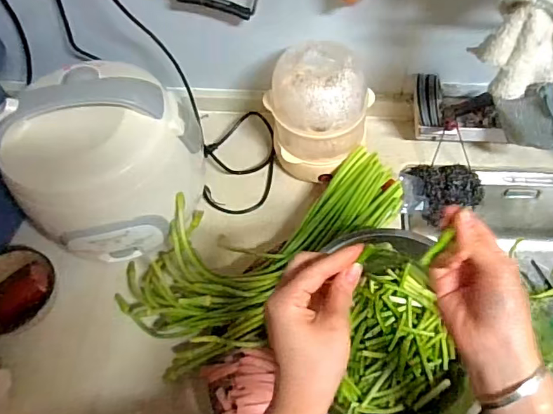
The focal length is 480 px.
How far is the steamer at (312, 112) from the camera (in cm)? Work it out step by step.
Edge pixels: (316, 41), (316, 182)
Real span: about 20.6 cm
Span in the image = 182 - 41 = 141 px
Distance = focal length * real span / span in the image = 480 * 20.6 / 141 = 70.1 cm
